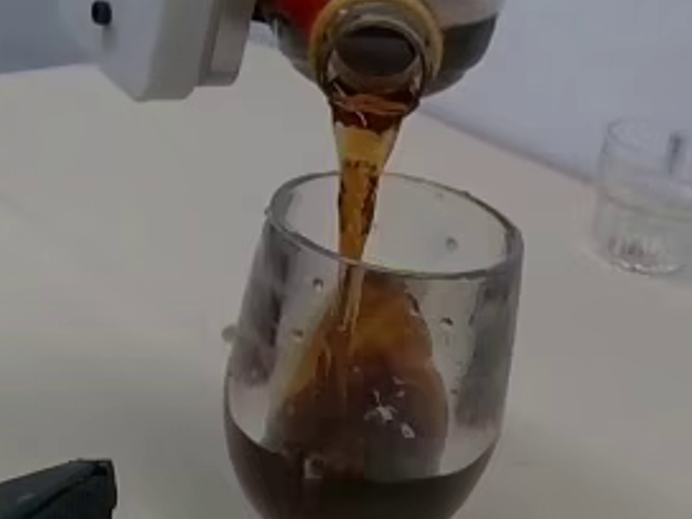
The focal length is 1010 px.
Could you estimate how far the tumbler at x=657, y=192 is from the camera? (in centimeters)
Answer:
59.7
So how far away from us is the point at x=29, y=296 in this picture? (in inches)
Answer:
19.3
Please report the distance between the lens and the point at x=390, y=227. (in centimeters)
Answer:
23.8
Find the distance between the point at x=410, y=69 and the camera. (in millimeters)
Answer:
230
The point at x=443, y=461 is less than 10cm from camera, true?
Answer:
No.
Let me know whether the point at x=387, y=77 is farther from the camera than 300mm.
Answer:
No.
